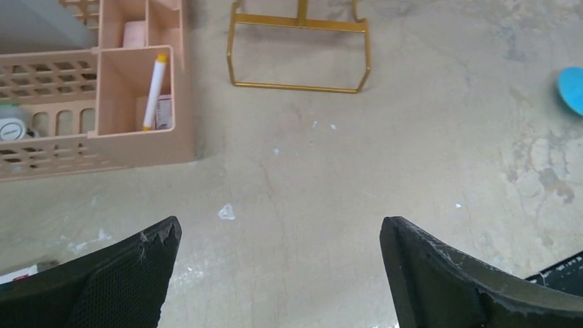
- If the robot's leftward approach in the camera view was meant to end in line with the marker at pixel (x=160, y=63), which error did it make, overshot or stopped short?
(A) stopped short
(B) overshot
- (A)
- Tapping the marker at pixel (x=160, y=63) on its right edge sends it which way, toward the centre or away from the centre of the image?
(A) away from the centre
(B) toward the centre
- (A)
